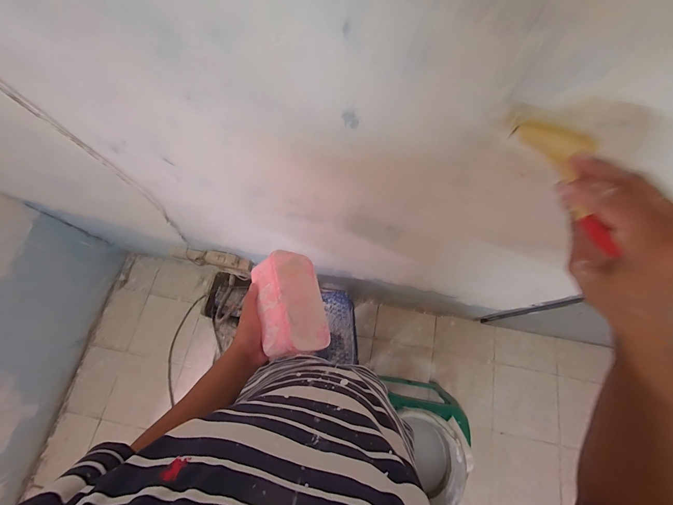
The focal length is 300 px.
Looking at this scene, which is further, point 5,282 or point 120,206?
point 120,206

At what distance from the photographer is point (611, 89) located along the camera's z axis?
27.8cm

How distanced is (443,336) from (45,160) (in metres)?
1.76

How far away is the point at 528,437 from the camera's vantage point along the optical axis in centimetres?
128.6

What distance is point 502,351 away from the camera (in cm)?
142.8

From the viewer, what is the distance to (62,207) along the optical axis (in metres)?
1.12

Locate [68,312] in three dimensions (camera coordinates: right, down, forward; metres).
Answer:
(-1.168, 0.261, 1.291)

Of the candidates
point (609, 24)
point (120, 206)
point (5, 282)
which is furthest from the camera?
point (120, 206)

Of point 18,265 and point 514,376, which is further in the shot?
point 514,376

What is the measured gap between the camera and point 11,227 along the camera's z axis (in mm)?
1004

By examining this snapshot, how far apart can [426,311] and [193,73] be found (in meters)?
1.32

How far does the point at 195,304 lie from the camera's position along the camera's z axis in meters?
1.47

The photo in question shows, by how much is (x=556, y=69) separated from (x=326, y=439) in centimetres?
42.1

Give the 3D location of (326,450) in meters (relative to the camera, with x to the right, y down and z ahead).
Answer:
(-0.010, 0.196, 0.294)

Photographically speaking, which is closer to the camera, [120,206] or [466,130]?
[466,130]

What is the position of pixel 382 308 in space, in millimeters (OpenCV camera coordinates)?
(232, 282, 1497)

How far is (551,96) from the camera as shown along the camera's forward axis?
293mm

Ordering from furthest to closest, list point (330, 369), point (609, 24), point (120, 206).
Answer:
point (120, 206) > point (330, 369) > point (609, 24)

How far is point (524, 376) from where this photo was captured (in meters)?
1.36

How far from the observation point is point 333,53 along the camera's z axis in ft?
0.98

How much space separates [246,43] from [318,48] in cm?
7.3

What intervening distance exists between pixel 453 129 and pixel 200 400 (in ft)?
1.72

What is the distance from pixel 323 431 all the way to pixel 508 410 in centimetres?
143.3
